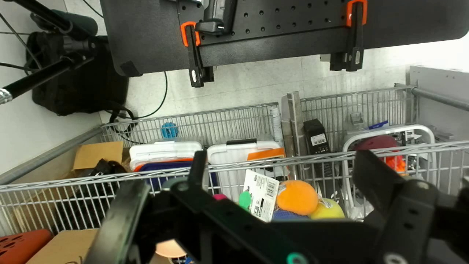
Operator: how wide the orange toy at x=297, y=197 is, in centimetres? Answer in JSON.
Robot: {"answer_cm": 7.9}
